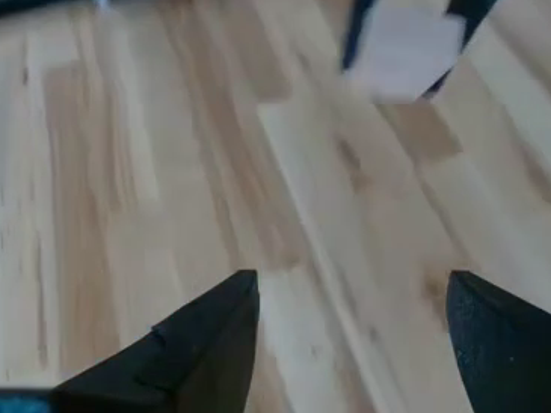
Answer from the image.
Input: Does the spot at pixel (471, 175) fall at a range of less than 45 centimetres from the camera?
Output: yes
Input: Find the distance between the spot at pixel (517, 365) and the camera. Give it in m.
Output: 0.076 metres
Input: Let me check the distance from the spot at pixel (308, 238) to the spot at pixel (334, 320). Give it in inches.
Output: 2.3 inches
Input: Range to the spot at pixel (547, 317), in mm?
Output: 80 millimetres
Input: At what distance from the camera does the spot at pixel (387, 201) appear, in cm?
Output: 33.9 centimetres
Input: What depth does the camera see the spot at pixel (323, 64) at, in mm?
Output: 416 millimetres
